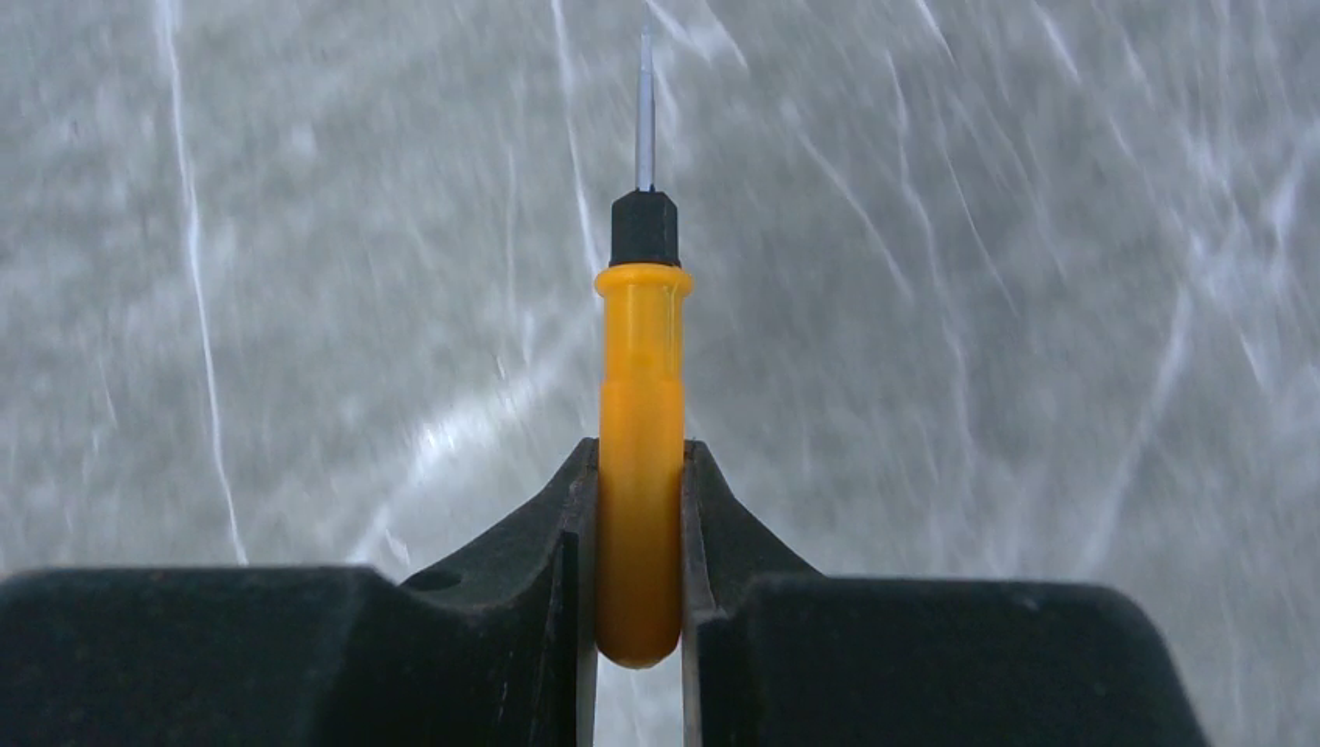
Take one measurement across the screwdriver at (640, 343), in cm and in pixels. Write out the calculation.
Actual size ≈ 1.5 cm
Endpoints: (604, 343), (681, 343)
Size in pixels = 681 − 604 = 77 px
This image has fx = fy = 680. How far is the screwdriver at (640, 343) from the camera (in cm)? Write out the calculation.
Distance from the camera = focal length × actual size ÷ size in pixels = 680 × 1.5 ÷ 77 = 13.2 cm
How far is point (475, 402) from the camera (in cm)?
20.2
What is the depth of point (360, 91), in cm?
19.3
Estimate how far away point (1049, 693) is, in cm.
3.0
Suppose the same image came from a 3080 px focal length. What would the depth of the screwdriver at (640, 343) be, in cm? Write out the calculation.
Distance from the camera = focal length × actual size ÷ size in pixels = 3080 × 1.5 ÷ 77 = 60.0 cm
